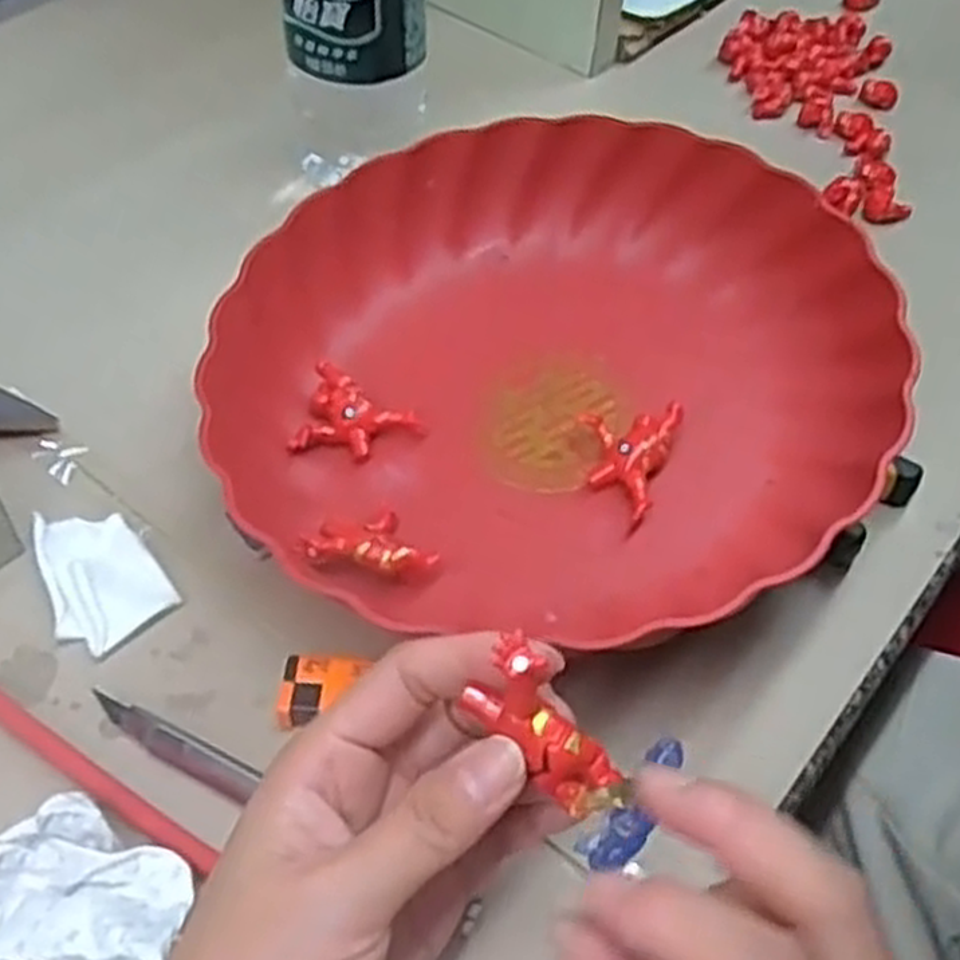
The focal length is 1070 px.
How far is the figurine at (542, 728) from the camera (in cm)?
25.2
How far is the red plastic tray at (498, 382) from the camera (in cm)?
39.8
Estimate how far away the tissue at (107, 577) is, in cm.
36.4
